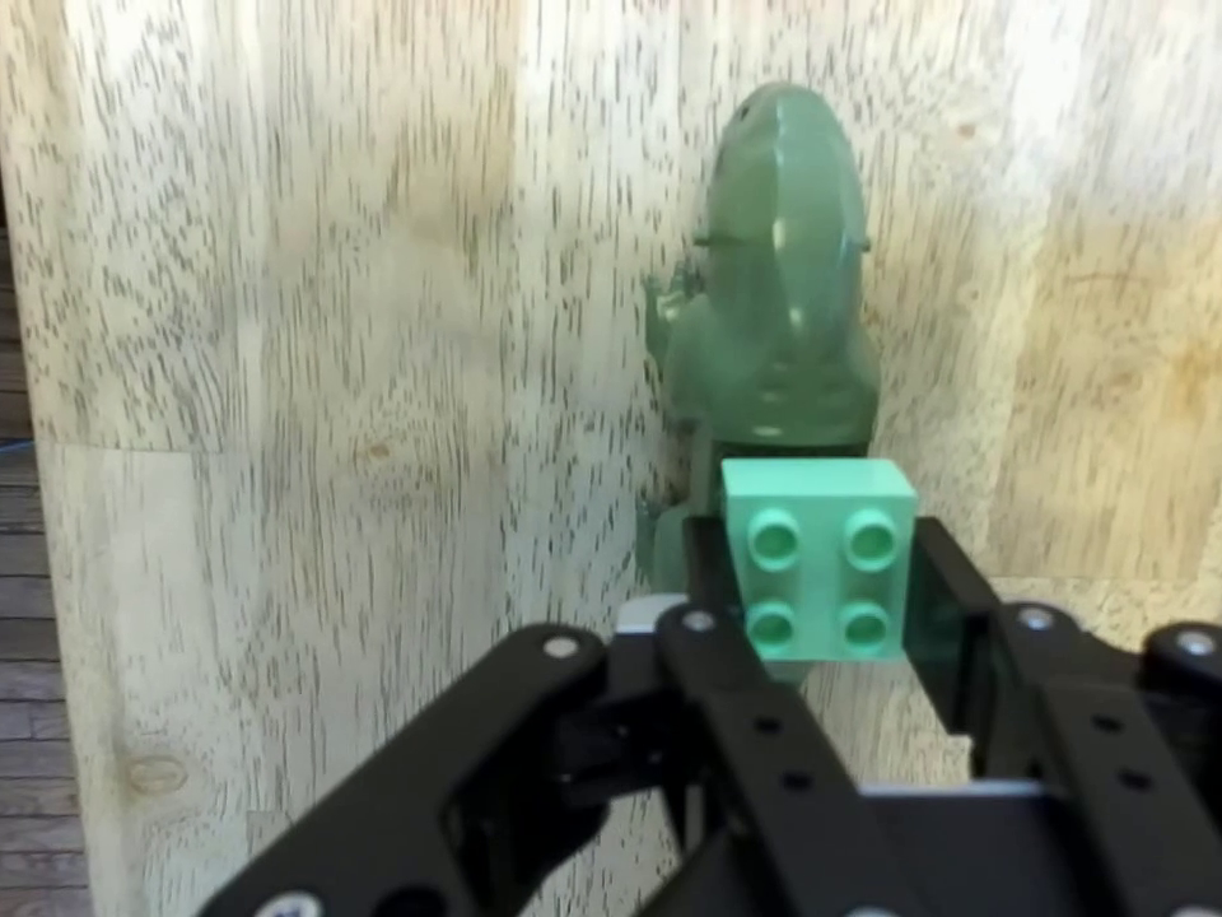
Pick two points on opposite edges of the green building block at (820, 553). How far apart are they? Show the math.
Real span ≈ 3.6 cm
Edge pixels: (819, 457), (822, 661)
Apparent span = √((822 − 819)² + (661 − 457)²) = 204 px
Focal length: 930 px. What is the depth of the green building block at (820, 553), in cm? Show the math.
Distance = focal length × real span / apparent span = 930 × 3.6 / 204 = 16.4 cm
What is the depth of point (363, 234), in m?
0.208
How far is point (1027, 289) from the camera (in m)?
0.230
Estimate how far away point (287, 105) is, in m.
0.198
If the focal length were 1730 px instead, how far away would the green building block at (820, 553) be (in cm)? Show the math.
Distance = focal length × real span / apparent span = 1730 × 3.6 / 204 = 30.5 cm
